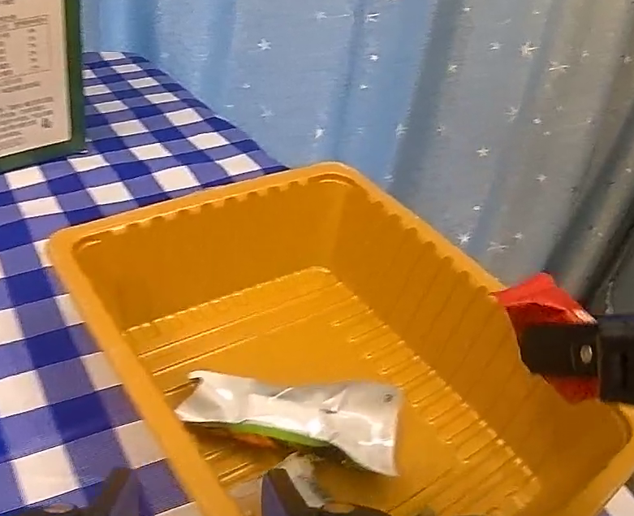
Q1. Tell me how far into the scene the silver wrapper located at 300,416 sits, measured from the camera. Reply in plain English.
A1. 28.2 centimetres.

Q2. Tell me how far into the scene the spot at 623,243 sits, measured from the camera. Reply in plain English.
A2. 118.1 centimetres.

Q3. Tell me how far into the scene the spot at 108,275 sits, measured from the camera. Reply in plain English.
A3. 31.9 centimetres.

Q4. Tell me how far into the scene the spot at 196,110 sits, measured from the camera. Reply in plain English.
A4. 58.5 centimetres.

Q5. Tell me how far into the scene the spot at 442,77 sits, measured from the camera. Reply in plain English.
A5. 95.5 centimetres.

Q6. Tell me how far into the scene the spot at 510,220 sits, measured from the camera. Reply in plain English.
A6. 111.0 centimetres.

